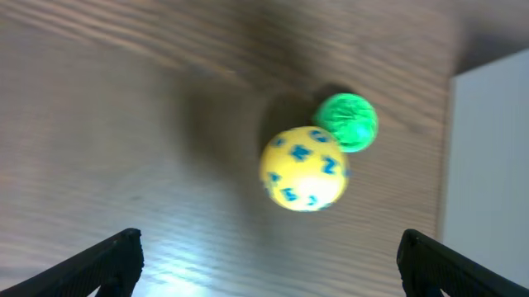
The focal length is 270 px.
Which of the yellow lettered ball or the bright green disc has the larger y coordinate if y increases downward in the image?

The yellow lettered ball

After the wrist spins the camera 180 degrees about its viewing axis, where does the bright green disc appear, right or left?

Left

